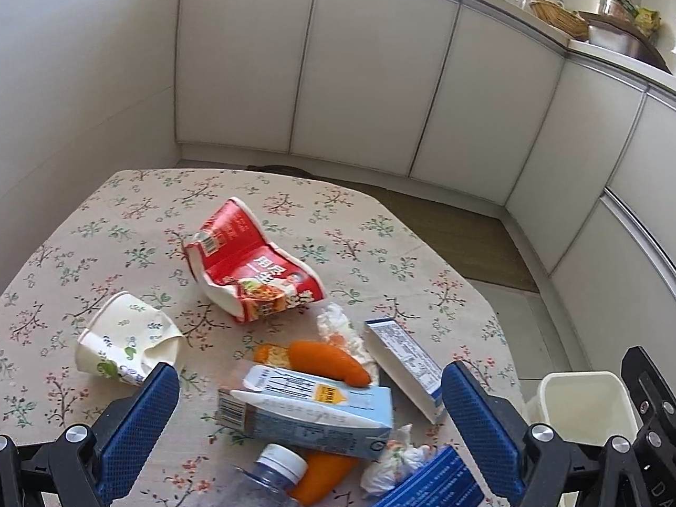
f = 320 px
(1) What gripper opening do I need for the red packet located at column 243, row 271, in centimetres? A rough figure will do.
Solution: 11 centimetres
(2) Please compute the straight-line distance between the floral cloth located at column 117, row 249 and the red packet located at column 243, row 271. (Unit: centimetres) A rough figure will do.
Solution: 17 centimetres
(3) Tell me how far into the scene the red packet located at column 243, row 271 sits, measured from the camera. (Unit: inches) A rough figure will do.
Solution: 12 inches
